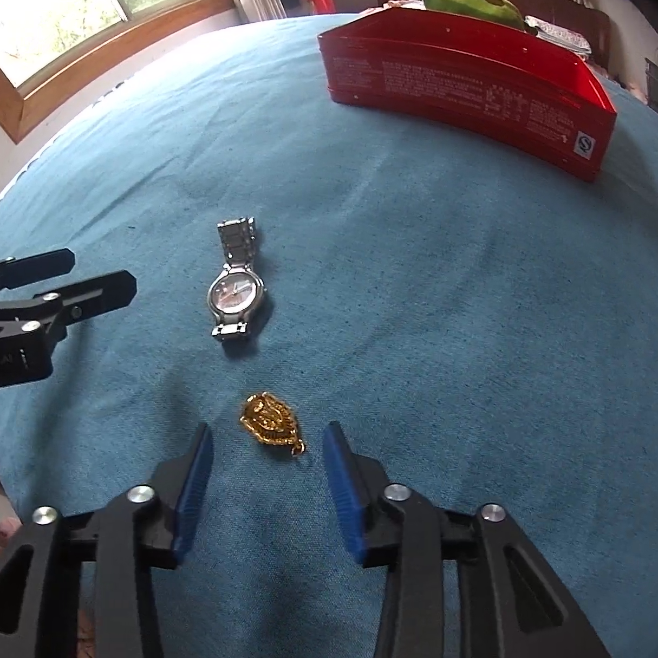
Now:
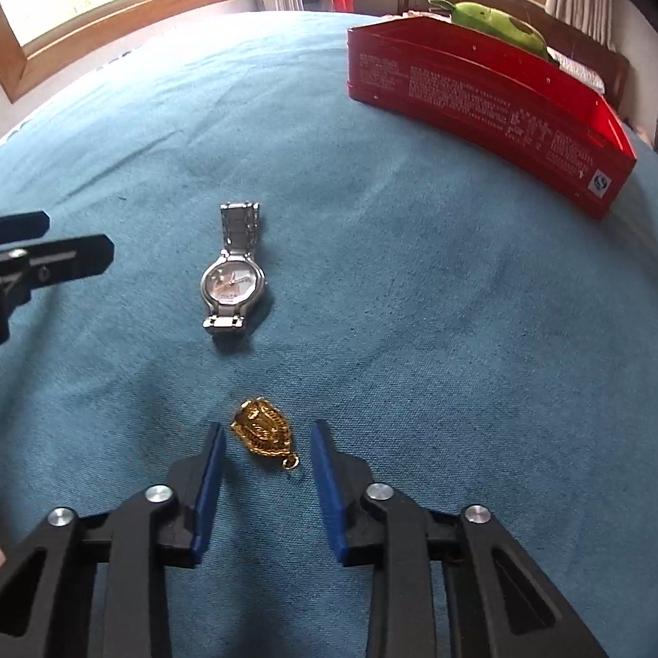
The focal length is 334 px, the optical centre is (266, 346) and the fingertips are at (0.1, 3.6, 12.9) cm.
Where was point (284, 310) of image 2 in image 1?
[284, 312]
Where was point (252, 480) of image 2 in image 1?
[264, 468]
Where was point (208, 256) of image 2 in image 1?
[212, 271]
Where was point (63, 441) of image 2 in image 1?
[96, 450]
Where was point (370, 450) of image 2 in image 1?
[372, 432]
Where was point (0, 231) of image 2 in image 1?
[28, 271]
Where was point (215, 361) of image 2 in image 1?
[225, 365]
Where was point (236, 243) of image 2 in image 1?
[236, 257]
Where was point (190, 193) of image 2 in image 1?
[191, 215]
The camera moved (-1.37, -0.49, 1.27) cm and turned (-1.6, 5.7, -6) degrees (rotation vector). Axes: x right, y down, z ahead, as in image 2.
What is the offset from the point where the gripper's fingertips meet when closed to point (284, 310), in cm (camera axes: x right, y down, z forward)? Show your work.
In image 1: (284, 312)
Lens distortion: small
Without the rotation = (284, 312) rotated by (1.6, -5.7, 6) degrees = (255, 303)
Shift in x = 255 − 284 = -29 px
Pixels from centre = 255 − 266 = -11 px
Depth = (focal length × move right − pixels from centre × move ahead) / shift = (334 × (-1.37) − (-11) × 1.27) / (-29) = (-457.58 − (-13.97)) / (-29) = -443.61 / (-29) = 15.3 cm
Right of the camera = (x − centre x) × depth / focal length = (284 − 266) × 15.3 / 334 = 0.8 cm
Down from the camera = (y − centre y) × depth / focal length = (310 − 346) × 15.3 / 334 = -1.6 cm
From the fingertips = (right, down, depth) − fingertips = (0.8, -1.6, 15.3) − (0.1, 3.6, 12.9) = (0.7, -5.2, 2.4) cm
Between the fingers? no
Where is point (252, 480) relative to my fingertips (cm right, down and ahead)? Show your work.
In image 1: (264, 468)
Lens distortion: small
Without the rotation = (264, 468) rotated by (1.6, -5.7, 6) degrees = (219, 456)
Shift in x = 219 − 252 = -33 px
Pixels from centre = 219 − 266 = -47 px
Depth = (focal length × move right − pixels from centre × move ahead) / shift = (334 × (-1.37) − (-47) × 1.27) / (-33) = (-457.58 − (-59.69)) / (-33) = -397.89 / (-33) = 12.1 cm
Right of the camera ≈ -0.5 cm
Down from the camera ≈ 5.1 cm
From the fingertips = (right, down, depth) − fingertips = (-0.5, 5.1, 12.1) − (0.1, 3.6, 12.9) = (-0.6, 1.5, -0.8) cm
Between the fingers? maybe
